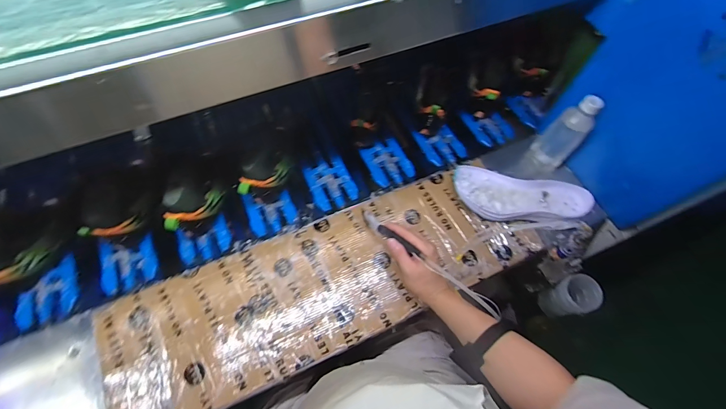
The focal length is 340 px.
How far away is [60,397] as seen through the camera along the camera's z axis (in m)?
0.53

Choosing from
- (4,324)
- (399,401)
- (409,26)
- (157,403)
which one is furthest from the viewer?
(409,26)

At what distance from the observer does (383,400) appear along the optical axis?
347mm

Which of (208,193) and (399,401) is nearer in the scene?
(399,401)

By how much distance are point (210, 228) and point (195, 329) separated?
200mm

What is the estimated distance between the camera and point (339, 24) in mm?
898

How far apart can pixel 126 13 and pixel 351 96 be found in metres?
0.66

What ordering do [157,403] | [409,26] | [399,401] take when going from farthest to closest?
[409,26], [157,403], [399,401]

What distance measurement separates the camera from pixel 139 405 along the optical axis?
0.52 m

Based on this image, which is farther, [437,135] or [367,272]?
[437,135]

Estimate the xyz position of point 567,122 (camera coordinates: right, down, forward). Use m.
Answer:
(0.401, -0.161, 0.669)

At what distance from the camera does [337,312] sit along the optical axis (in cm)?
59.8

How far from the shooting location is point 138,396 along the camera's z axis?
52.8cm

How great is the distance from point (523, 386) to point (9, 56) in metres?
0.70

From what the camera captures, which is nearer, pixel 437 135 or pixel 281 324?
pixel 281 324

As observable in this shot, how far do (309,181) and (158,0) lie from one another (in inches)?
17.53

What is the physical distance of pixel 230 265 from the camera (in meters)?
0.62

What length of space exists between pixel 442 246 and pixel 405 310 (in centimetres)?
14.5

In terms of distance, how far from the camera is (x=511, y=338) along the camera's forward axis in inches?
19.94

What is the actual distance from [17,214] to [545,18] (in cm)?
110.8

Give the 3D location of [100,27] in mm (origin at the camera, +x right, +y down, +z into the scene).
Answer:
(-263, -176, 341)

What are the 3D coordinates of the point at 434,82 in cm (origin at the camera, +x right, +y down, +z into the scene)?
(17.0, -29.1, 81.1)

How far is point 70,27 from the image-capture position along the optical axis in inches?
13.44
